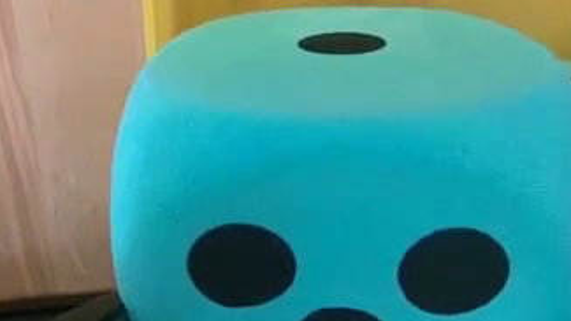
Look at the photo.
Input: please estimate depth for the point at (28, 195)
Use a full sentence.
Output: The range from the camera to the point at (28, 195) is 19.5 cm.
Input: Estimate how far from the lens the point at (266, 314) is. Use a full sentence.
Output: Along the camera's viewing axis, the point at (266, 314) is 8.9 cm out.
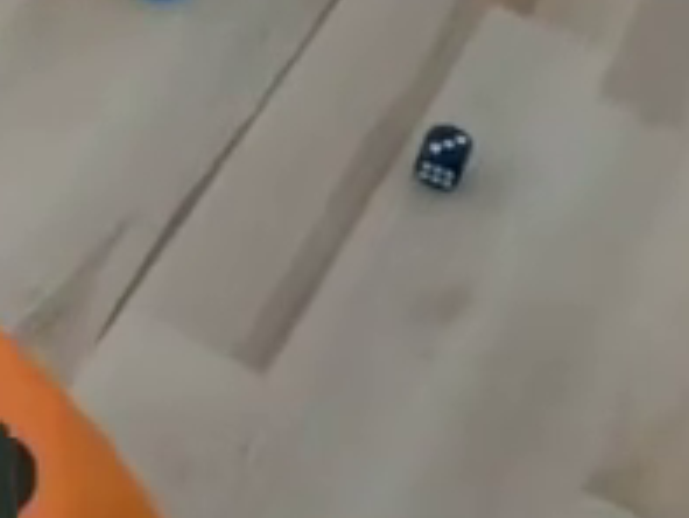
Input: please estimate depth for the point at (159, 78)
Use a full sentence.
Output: The range from the camera to the point at (159, 78) is 34.8 cm.
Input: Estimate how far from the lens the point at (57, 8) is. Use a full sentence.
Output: Along the camera's viewing axis, the point at (57, 8) is 35.8 cm out.
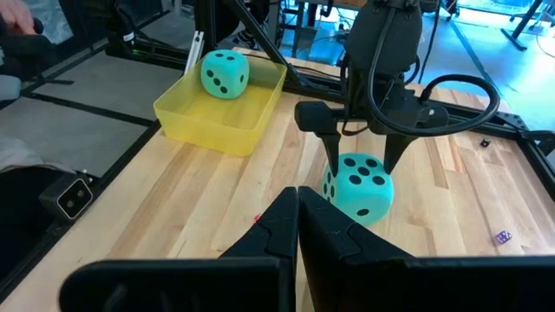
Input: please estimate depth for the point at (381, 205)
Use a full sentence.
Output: The range from the camera to the point at (381, 205) is 37.9 cm.
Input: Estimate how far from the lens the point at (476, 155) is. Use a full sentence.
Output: Along the camera's viewing axis, the point at (476, 155) is 56.7 cm out.
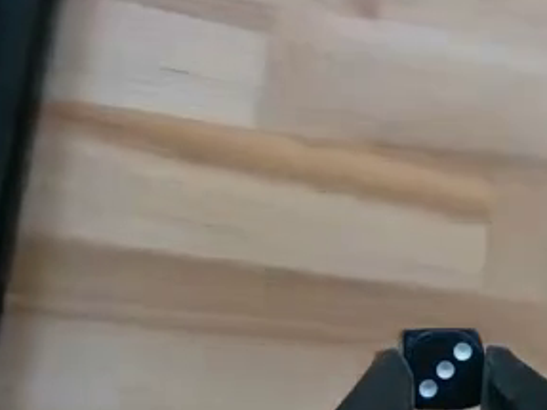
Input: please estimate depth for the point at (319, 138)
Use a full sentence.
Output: The range from the camera to the point at (319, 138) is 20.9 cm.
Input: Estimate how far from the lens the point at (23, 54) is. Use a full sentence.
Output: Along the camera's viewing axis, the point at (23, 54) is 20.5 cm out.
